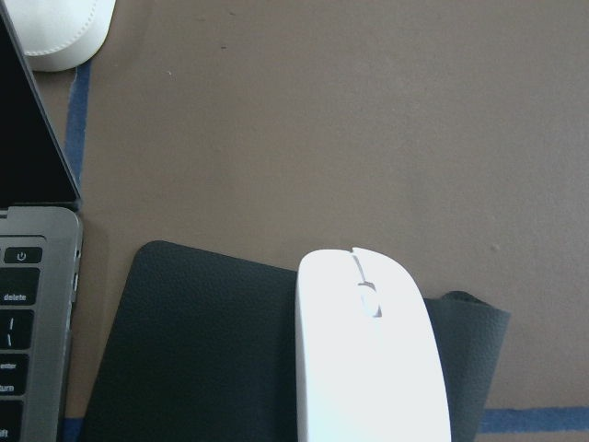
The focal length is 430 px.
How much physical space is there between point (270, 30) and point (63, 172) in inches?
4.90

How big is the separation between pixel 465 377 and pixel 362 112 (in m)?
0.130

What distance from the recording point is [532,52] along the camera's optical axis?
0.221 meters

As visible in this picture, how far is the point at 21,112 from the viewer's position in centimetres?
16.6

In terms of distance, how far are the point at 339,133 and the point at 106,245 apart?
0.404ft

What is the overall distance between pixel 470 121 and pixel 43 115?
0.191 meters

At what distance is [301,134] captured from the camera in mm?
211

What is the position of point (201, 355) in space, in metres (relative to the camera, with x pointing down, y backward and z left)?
(0.058, -0.187, 0.041)

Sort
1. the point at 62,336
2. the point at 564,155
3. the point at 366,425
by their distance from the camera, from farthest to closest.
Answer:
the point at 564,155 > the point at 62,336 > the point at 366,425

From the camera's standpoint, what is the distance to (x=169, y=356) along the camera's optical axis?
187 mm

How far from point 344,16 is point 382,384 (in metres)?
0.183

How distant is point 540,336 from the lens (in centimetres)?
18.9

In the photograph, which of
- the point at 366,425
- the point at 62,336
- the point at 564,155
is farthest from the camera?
the point at 564,155

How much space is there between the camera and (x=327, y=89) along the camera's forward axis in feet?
0.711

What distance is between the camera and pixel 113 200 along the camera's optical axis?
0.205m

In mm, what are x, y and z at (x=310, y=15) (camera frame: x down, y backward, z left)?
(-110, -227, -8)

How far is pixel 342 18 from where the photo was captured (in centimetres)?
22.6

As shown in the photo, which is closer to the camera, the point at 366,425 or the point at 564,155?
the point at 366,425

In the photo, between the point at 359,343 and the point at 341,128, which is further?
the point at 341,128

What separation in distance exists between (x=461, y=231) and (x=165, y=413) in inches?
6.08

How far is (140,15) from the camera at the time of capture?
0.748 ft

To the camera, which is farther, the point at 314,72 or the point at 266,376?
the point at 314,72

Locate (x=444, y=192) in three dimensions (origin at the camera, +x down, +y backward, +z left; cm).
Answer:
(-1.5, -20.4, -7.1)
